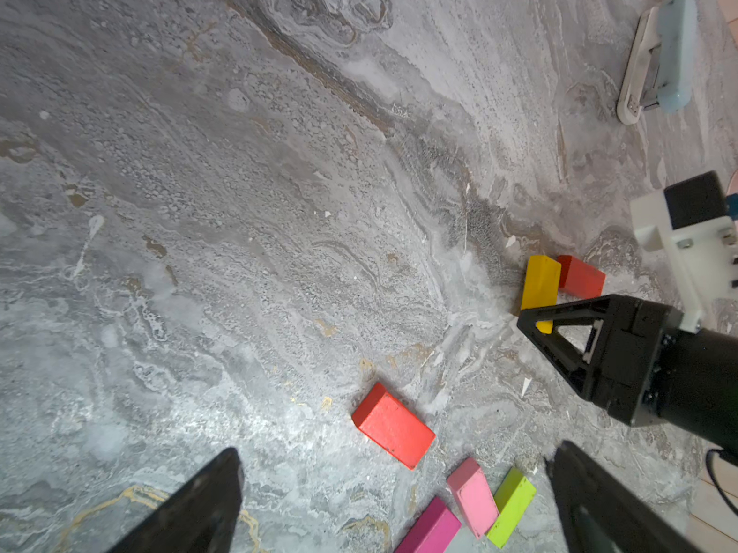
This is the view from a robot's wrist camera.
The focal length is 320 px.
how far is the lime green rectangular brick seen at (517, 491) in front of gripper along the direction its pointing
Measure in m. approx. 0.112 m
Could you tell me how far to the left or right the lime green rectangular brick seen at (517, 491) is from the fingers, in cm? 10.9 cm right
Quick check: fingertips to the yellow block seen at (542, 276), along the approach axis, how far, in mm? approx. 179 mm
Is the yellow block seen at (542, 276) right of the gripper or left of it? right
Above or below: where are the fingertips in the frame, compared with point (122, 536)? above
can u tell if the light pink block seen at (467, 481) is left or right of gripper right
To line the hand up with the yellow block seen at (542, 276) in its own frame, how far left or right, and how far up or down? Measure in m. 0.124 m right; 0.033 m down
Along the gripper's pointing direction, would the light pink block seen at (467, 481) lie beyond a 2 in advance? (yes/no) yes
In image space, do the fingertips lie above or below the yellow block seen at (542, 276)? below
